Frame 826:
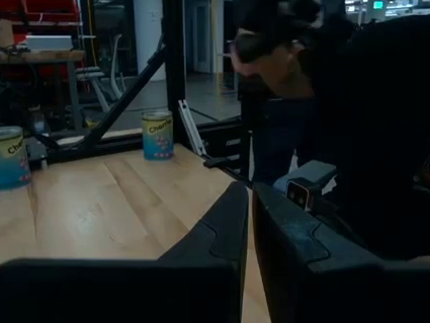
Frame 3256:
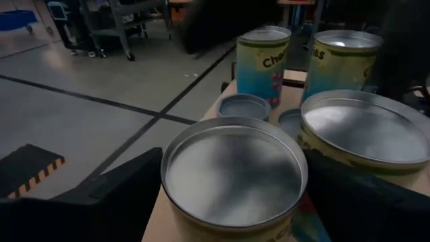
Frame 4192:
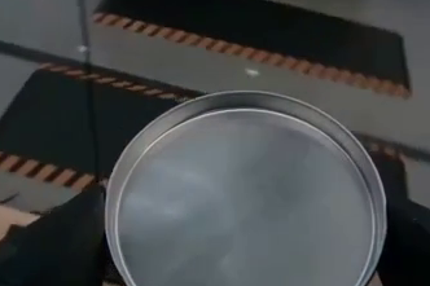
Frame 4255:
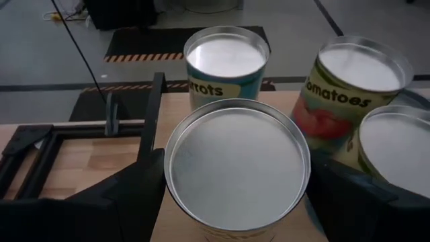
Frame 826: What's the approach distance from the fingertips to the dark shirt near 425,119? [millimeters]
about 343 mm

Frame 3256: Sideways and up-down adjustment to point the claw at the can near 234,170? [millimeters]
left 2 mm, then down 0 mm

